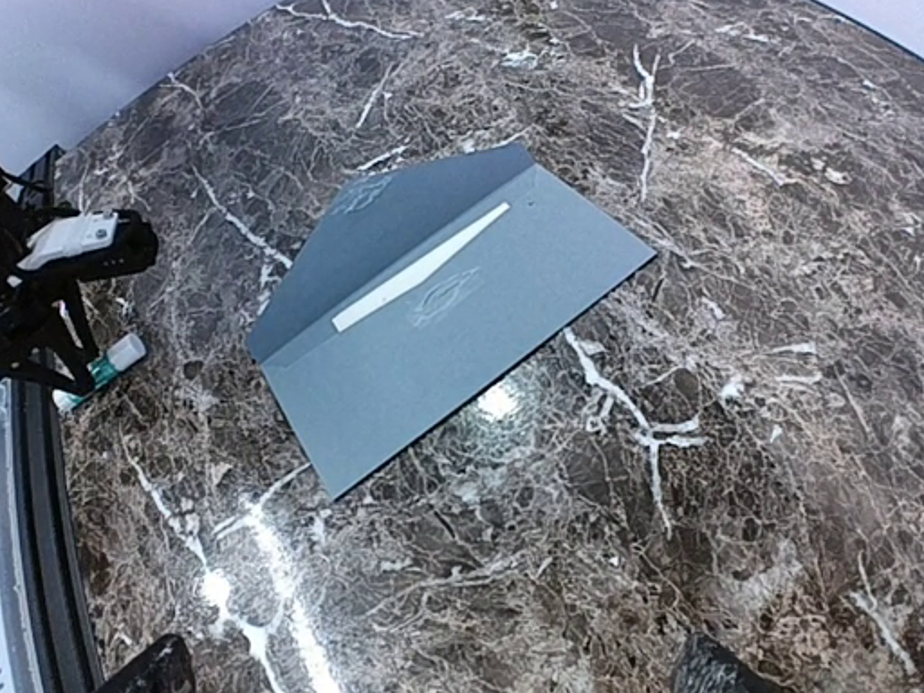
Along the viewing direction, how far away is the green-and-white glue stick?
40.5 cm
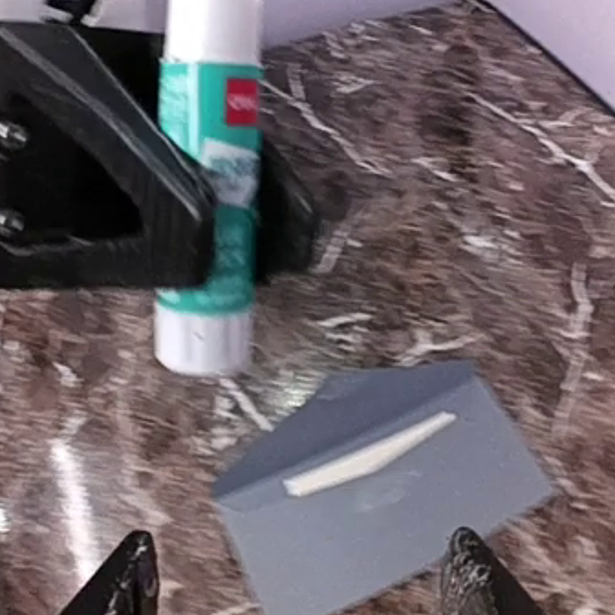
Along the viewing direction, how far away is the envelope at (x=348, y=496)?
41.0 cm
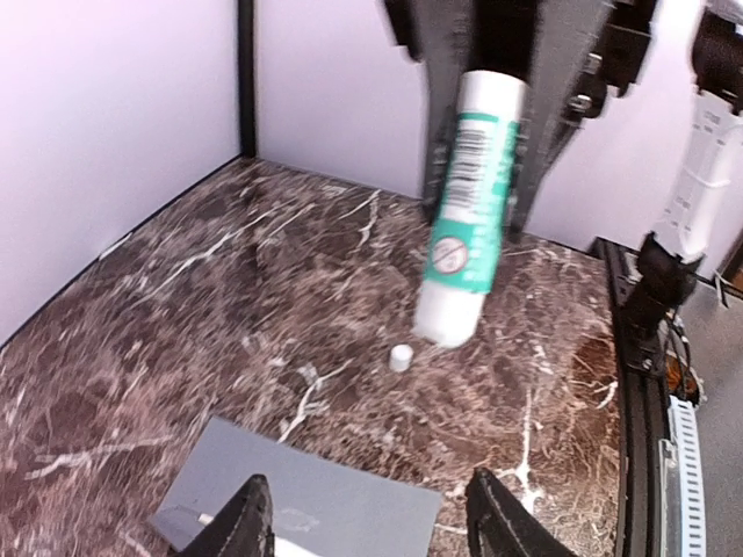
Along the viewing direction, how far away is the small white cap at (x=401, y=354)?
39.8 cm
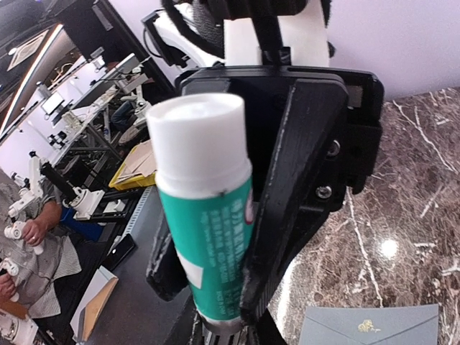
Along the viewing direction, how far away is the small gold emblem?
27.5 cm
